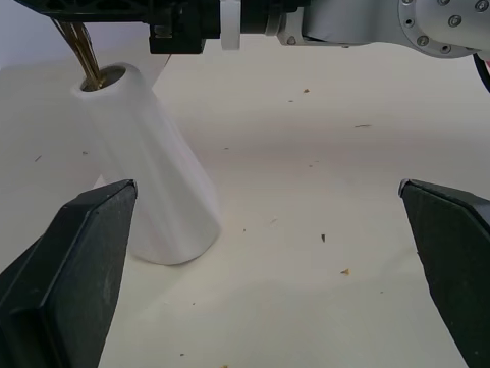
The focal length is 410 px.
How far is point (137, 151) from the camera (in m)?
0.255
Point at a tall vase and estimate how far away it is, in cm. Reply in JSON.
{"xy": [140, 146], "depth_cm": 25.4}
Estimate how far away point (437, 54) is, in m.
0.216
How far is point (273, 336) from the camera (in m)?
0.249
